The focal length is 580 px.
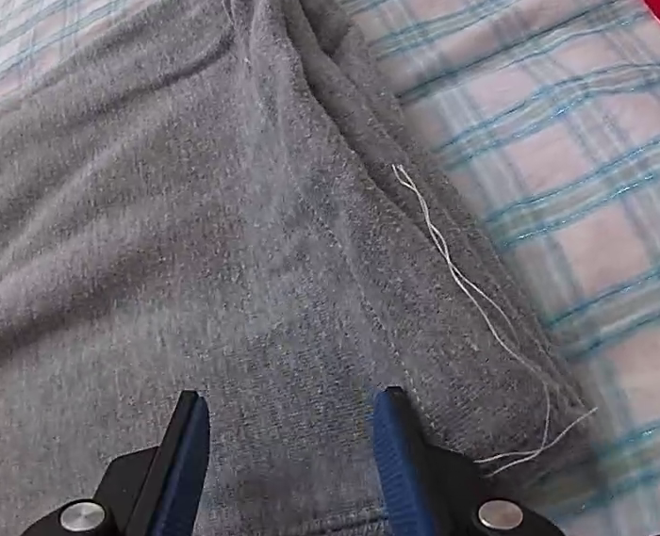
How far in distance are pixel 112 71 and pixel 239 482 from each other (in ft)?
0.621

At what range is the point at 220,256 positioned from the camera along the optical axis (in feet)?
0.559

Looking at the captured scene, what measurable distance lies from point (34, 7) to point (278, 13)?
0.265 metres

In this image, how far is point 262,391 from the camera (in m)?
0.141

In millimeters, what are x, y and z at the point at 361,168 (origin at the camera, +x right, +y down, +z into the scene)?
(8, -25, 145)

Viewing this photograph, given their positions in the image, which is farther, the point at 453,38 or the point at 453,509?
the point at 453,38

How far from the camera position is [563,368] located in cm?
11.7

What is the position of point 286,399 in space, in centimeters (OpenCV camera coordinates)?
(-1.0, 3.2, 13.8)

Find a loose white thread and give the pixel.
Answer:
(462, 280)

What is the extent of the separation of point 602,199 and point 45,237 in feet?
0.618

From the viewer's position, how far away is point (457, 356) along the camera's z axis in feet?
0.386

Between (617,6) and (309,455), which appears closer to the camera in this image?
(309,455)

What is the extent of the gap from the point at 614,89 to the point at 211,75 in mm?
150

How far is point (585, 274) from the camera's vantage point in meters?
0.134

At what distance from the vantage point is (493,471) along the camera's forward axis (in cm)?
10.8

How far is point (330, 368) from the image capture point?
0.138 meters

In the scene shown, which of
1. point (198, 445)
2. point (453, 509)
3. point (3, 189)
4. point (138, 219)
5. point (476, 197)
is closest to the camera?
point (453, 509)

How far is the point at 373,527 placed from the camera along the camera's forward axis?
11.5cm
